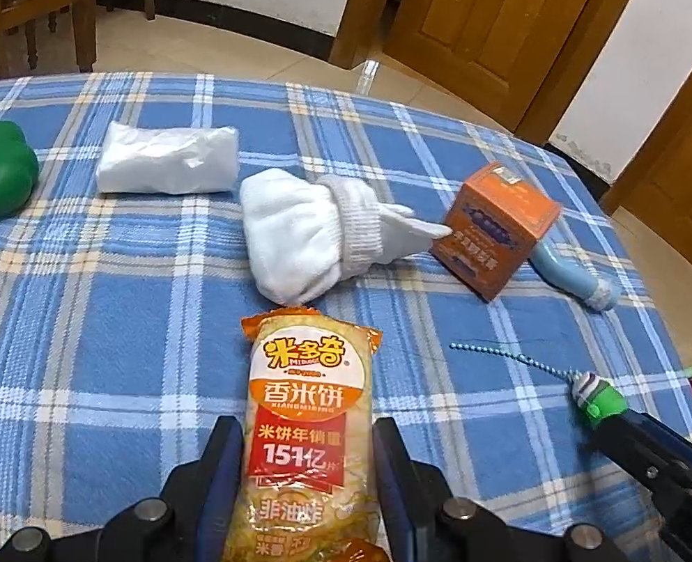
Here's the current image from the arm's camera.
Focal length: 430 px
> Range to the orange snack packet at <306, 457> in metres?
0.10 m.
> For this image, determine the depth of the blue plaid table at <37, 346>. In metres, please.
0.13 m.
> From the camera, how far is point <658, 134> in metres?
1.36 m.
> Looking at this photo, what's the depth of point <134, 350> in metres?
0.15 m.
> Which of these is closer to the viewer: point <391, 127> or point <431, 70>?
Point <391, 127>.
> What's the camera's distance to point <458, 10> in metres?
1.67 m.
